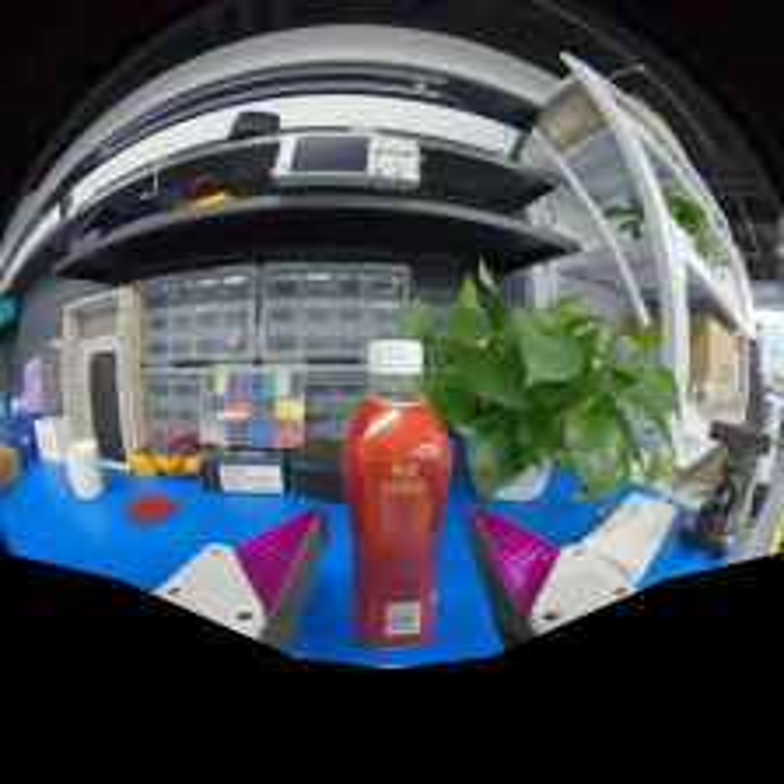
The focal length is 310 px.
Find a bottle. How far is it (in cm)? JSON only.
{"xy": [397, 456], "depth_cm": 14.2}
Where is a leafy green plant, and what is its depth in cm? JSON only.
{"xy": [586, 397], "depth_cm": 28.8}
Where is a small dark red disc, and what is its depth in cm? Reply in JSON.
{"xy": [148, 509], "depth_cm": 30.5}
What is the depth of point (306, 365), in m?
0.545
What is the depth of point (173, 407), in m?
0.505
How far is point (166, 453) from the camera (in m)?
0.438
